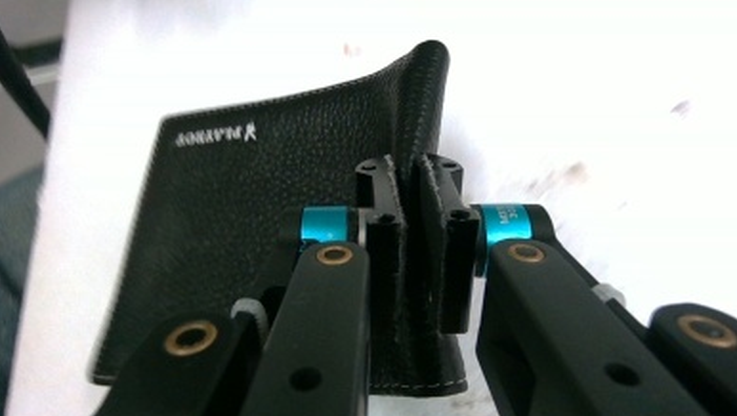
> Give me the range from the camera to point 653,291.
0.126 meters
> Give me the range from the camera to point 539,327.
0.057 meters
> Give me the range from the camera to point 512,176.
0.151 meters
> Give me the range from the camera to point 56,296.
0.153 meters
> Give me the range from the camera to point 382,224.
0.084 meters
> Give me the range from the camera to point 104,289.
0.152 meters
